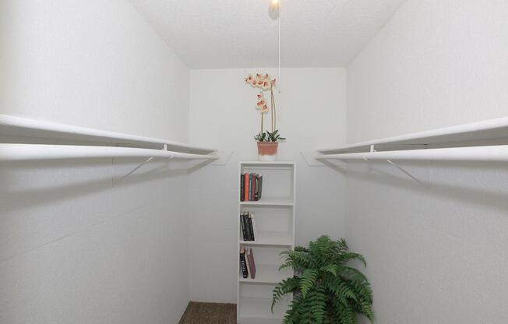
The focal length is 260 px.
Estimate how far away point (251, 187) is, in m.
2.350
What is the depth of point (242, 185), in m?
2.359
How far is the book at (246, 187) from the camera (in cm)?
235.0
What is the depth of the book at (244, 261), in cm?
232.2
